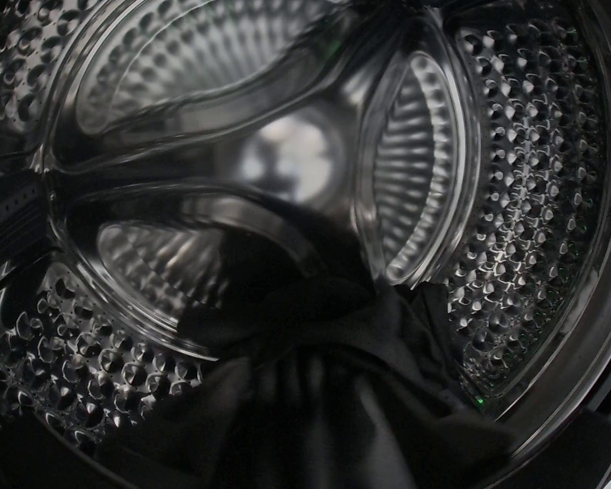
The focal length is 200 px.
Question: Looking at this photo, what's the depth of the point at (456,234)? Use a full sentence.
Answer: The point at (456,234) sits 24.9cm from the camera.

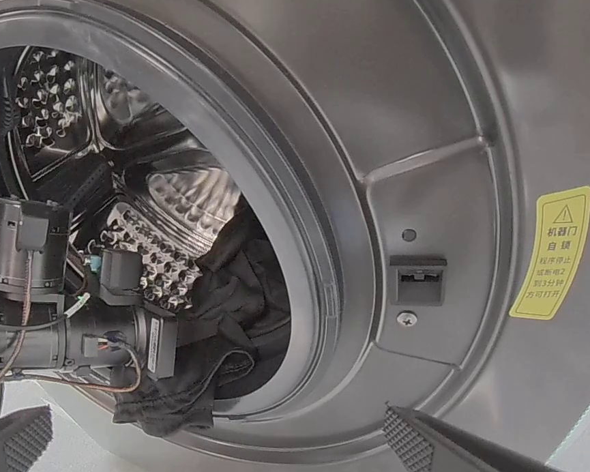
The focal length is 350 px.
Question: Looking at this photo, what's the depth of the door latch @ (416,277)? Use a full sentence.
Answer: The door latch @ (416,277) sits 14.2cm from the camera.

